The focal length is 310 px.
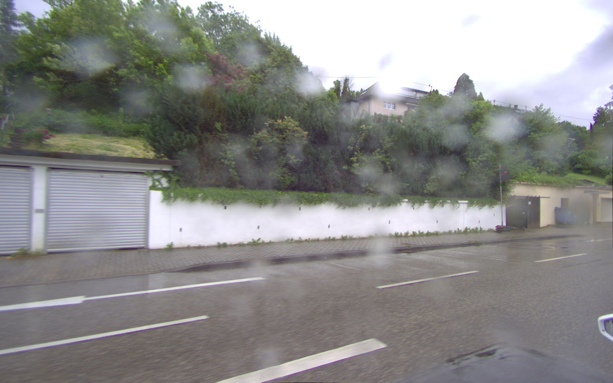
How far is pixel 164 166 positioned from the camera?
9523 mm

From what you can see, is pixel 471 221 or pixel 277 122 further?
pixel 471 221

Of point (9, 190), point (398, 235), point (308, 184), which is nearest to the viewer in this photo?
point (9, 190)

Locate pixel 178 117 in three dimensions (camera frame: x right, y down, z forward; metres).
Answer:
(-4.01, -2.25, 9.65)

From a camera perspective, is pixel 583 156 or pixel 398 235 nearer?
pixel 398 235

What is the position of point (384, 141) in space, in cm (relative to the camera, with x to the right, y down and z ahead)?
(333, -221, 1378)

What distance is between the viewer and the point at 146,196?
9.35 m

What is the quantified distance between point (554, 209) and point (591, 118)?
66.4 meters

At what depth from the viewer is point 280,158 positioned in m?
11.4

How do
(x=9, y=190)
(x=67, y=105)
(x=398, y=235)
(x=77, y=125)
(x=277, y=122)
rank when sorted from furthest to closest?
(x=67, y=105) → (x=77, y=125) → (x=398, y=235) → (x=277, y=122) → (x=9, y=190)

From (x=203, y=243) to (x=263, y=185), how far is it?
2.83 m

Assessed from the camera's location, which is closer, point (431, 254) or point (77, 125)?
point (431, 254)

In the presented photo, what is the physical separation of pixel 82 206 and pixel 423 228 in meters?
13.3

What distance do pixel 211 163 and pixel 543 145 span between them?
2957 cm

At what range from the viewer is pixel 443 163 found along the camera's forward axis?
15.9 metres

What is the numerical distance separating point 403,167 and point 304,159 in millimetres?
5104

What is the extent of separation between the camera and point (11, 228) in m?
7.84

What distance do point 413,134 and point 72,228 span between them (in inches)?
531

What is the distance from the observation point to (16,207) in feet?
25.8

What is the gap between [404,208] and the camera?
47.0ft

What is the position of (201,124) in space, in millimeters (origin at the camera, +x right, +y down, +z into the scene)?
(-3511, -2174, 10265)

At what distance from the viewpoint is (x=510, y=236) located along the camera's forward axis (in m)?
14.5

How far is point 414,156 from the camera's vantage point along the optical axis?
15090 mm
